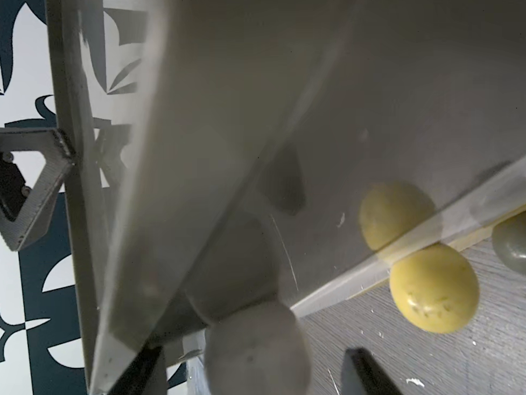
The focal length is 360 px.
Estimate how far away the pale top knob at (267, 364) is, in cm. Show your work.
Physical size ≈ 2.6 cm
Opposite edges: (209, 388), (309, 348)
Size in the image = sqrt((309 - 209)^2 + (388 - 348)^2) = 108 px
Depth = focal length * physical size / size in the image = 360 * 2.6 / 108 = 8.7 cm
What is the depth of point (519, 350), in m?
0.206
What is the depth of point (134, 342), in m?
0.084
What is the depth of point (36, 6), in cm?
62.8
